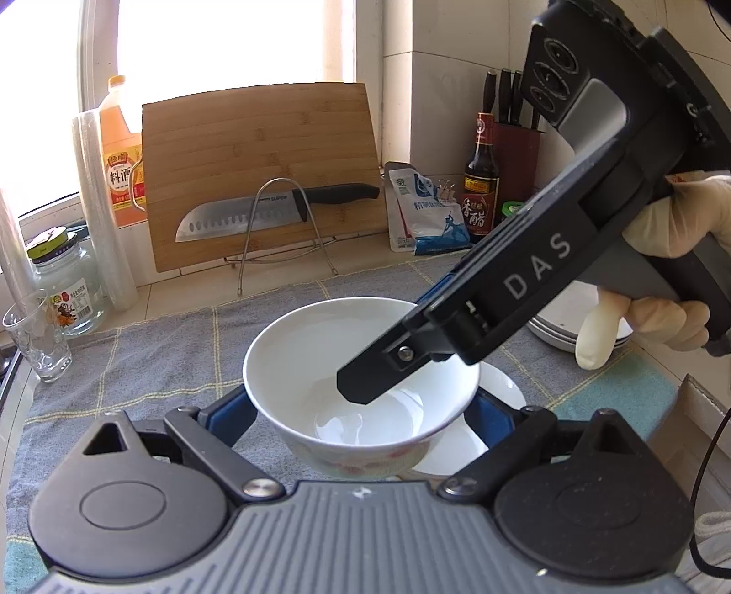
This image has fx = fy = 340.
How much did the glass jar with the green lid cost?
I can't tell what the jar cost from the photo.

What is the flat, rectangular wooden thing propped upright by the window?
A cutting board

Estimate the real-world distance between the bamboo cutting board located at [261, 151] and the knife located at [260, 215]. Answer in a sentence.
In the real scene, the bamboo cutting board located at [261, 151] and the knife located at [260, 215] are separated by 0.095 m, point to point.

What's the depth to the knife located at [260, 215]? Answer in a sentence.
The distance between the lens and the knife located at [260, 215] is 0.441 m.

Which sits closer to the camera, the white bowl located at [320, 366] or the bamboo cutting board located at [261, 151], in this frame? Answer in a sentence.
In the depth comparison of the white bowl located at [320, 366] and the bamboo cutting board located at [261, 151], the closer one is the white bowl.

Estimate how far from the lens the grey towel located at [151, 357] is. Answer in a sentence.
The depth of the grey towel located at [151, 357] is 0.340 m.

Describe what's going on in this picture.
A gripper holds a white bowl over a kitchen counter covered with a grey cloth, while a gloved hand holds a black device marked DAS at the right, with bottles, a jar and kitchen tools by the window behind.

